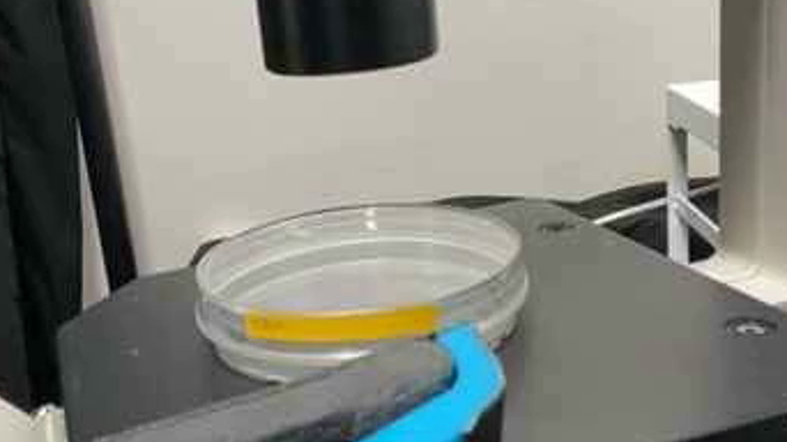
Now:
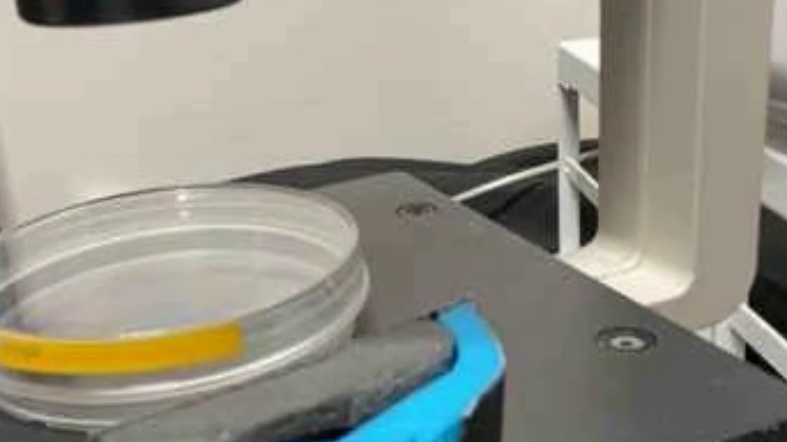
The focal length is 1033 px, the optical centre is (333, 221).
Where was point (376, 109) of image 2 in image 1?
[489, 151]
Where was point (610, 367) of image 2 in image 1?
[736, 348]
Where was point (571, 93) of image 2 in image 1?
[680, 132]
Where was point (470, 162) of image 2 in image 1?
[581, 199]
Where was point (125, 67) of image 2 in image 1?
[254, 114]
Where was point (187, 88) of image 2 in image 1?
[311, 133]
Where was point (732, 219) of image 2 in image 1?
out of view
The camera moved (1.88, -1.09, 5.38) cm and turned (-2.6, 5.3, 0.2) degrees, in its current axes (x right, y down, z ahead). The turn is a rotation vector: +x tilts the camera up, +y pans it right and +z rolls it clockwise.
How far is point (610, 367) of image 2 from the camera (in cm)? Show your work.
In image 1: (736, 348)
Lens distortion: small
Corrected for the turn = (736, 348) rotated by (2.6, -5.3, -0.2) degrees = (628, 296)
Disparity in y = 296 - 367 = -71 px
Pixels from centre = 296 - 221 = 75 px
Depth = (focal length * move down - pixels from centre * move ahead) / disparity = (1033 * (-1.09) - 75 * 5.38) / (-71) = (-1125.97 - 403.5) / (-71) = -1529.47 / (-71) = 21.5 cm
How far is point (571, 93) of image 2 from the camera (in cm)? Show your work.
In image 1: (680, 132)
Lens distortion: small
Corrected for the turn = (680, 132) rotated by (2.6, -5.3, -0.2) degrees = (578, 86)
Disparity in x = 578 - 571 = 7 px, too small to triangulate
Depth: about 74.8 cm
